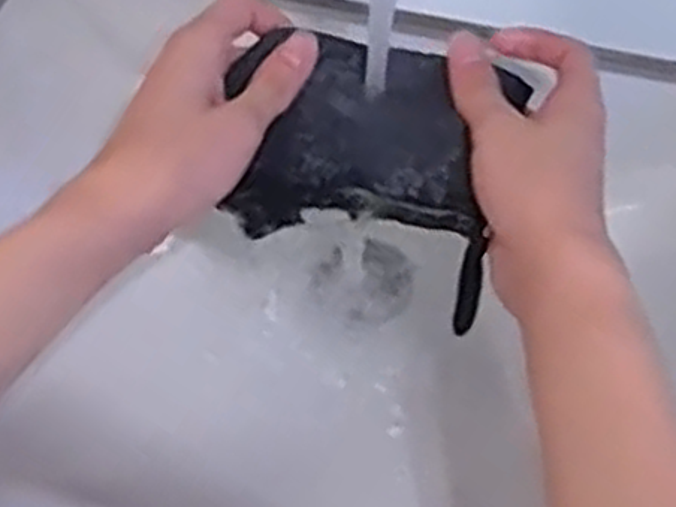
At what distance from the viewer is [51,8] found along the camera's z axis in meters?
0.626

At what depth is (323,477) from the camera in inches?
22.18

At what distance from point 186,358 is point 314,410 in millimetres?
75

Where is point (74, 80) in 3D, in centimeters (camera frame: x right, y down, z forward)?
(-15.2, -10.1, 63.9)

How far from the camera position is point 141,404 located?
583mm

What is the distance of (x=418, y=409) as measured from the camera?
59.3cm

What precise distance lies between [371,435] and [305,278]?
0.105 meters

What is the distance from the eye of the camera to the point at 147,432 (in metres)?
0.572

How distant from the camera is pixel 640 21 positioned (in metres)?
0.602

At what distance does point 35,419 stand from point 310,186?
0.188 m

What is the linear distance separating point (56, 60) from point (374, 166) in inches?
9.32

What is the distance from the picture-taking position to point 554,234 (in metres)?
0.444

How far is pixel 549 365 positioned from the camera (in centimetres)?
42.3

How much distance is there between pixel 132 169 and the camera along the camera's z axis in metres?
0.467

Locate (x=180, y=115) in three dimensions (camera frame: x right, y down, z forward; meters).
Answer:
(-0.068, -0.061, 0.481)

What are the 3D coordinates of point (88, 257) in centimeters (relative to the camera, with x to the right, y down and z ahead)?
(-10.1, 0.1, 45.6)
